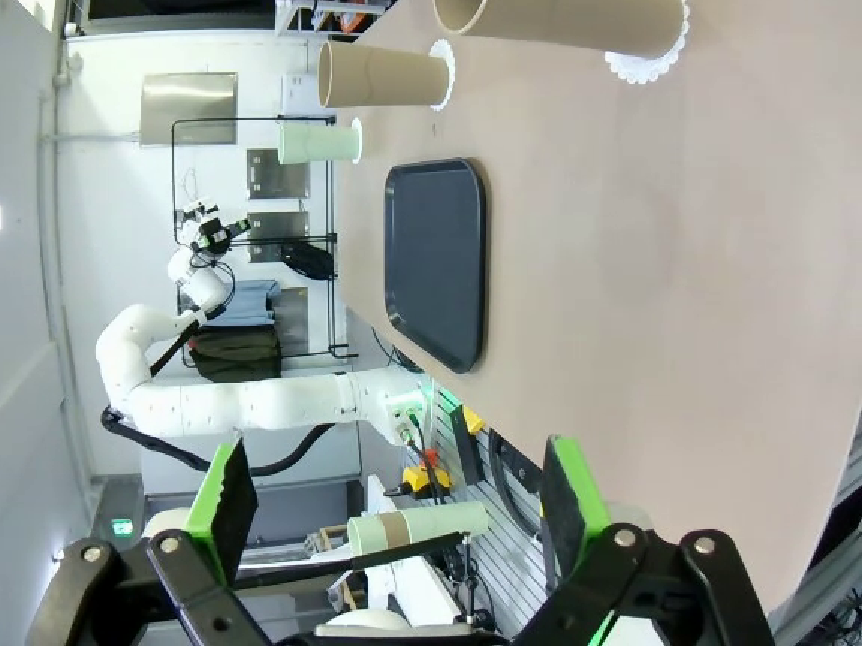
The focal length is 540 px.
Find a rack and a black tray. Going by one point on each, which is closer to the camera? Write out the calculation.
Rack: at (338, 350), depth ≈ 483.4 cm
Black tray: at (434, 234), depth ≈ 73.0 cm
Compare the depths: 73.0 < 483.4
Closer to the camera: black tray
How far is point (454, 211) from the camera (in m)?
0.662
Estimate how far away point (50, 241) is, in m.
3.634
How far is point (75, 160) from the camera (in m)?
3.787
